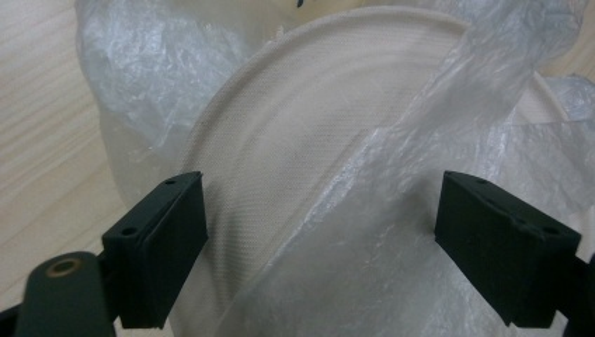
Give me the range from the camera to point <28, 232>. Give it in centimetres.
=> Around 14.6cm.
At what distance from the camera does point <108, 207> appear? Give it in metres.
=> Somewhere near 0.154m.
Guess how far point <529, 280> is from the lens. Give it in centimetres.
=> Roughly 6.3cm.
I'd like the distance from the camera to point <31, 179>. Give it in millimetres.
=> It's roughly 156mm from the lens.
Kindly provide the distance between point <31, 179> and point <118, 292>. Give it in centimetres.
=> Roughly 13.7cm.
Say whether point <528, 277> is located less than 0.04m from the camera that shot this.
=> nope
